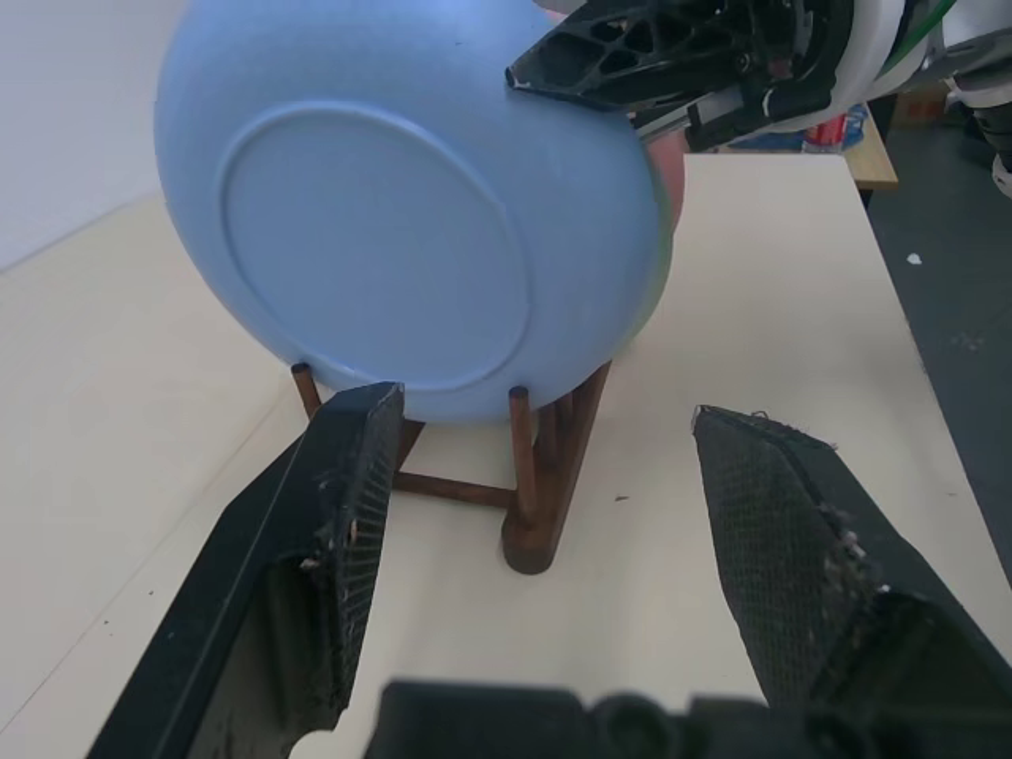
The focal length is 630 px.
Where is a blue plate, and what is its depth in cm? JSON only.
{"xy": [413, 222], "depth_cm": 18.5}
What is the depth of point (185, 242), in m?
0.21
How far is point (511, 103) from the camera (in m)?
0.16
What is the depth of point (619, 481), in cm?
31.7
